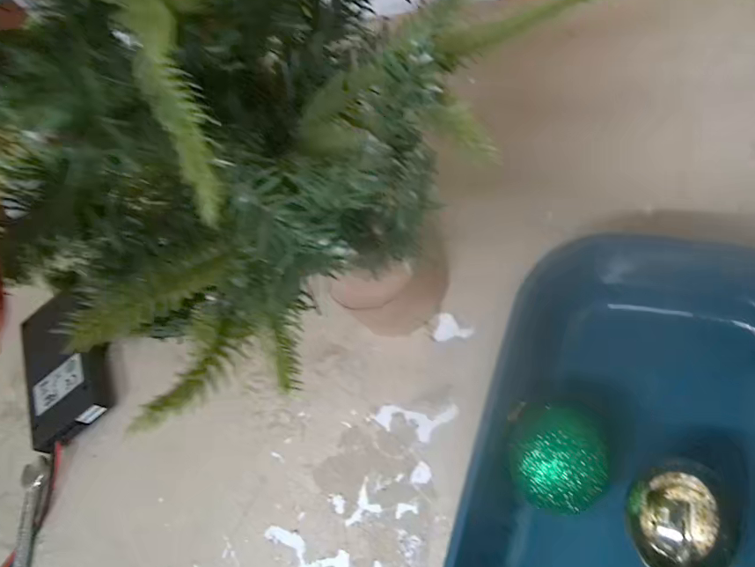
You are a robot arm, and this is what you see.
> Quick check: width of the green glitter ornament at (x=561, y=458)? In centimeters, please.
5.4 cm.
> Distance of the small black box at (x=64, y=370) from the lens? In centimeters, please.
52.9 cm.
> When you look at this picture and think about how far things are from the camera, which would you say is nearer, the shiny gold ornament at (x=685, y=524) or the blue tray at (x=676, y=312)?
The shiny gold ornament.
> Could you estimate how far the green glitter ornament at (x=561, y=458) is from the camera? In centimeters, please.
31.4 cm.
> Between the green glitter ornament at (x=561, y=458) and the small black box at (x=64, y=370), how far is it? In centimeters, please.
46.2 cm.
